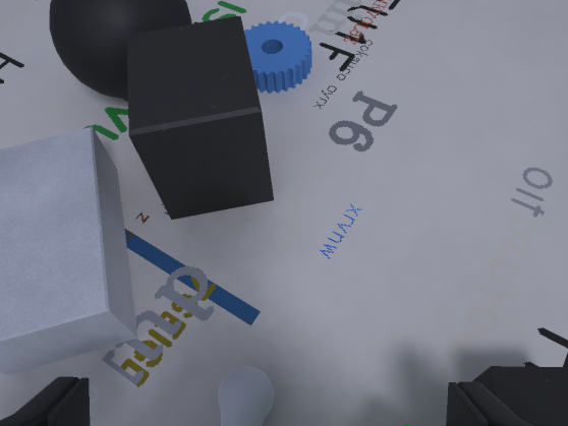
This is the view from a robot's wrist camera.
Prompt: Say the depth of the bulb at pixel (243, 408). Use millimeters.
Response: 158 mm

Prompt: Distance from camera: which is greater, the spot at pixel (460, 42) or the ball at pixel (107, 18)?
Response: the spot at pixel (460, 42)

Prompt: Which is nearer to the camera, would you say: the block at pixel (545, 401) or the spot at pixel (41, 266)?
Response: the block at pixel (545, 401)

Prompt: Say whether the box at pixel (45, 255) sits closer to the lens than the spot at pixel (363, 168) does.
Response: yes

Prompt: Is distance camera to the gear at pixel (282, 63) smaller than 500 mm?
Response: yes

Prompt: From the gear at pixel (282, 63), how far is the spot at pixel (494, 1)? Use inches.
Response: 5.3 in

